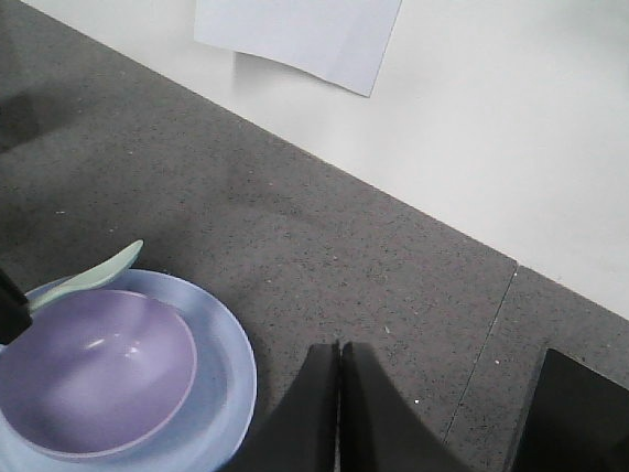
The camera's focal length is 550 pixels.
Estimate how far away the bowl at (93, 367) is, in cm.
43.5
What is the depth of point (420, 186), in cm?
66.0
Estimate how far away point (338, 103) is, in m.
0.65
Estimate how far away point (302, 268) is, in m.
0.57
